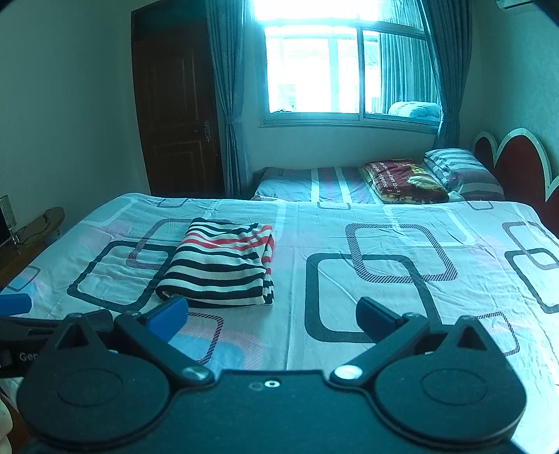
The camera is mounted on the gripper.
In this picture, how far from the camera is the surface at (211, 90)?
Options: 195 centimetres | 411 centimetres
195 centimetres
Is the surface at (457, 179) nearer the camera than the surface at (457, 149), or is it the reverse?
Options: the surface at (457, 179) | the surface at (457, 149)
the surface at (457, 179)
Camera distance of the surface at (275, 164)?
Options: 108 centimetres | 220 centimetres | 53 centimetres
220 centimetres
